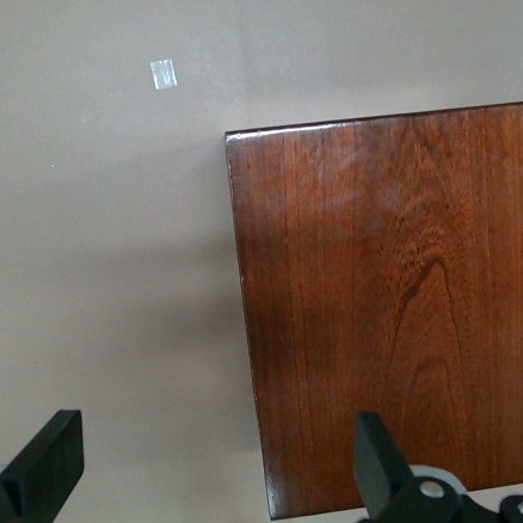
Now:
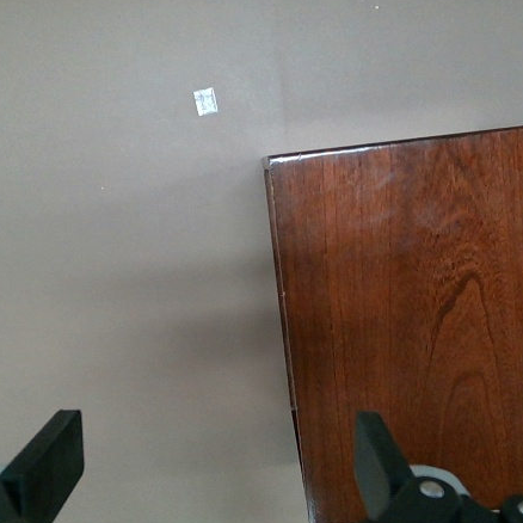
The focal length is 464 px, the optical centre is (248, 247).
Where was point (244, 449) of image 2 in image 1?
[206, 436]
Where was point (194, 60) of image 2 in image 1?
[150, 28]
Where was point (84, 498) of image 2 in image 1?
hidden
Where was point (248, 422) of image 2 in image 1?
[210, 408]
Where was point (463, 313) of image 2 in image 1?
[427, 299]
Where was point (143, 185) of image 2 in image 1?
[97, 163]
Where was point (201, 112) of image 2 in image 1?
[158, 86]
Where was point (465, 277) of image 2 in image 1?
[429, 262]
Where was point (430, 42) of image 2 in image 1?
[399, 16]
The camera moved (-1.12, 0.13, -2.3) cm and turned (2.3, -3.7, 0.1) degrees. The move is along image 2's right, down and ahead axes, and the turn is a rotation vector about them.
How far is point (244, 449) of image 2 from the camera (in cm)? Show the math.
In image 1: (206, 436)
Lens distortion: small
Without the rotation = (206, 436) rotated by (-2.3, 3.7, -0.1) degrees = (236, 457)
Parallax in x = 236 - 244 = -8 px, too small to triangulate
Depth ≈ 63.5 cm
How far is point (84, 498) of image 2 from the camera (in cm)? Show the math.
In image 1: hidden, so can't triangulate
Depth ≈ 64.8 cm
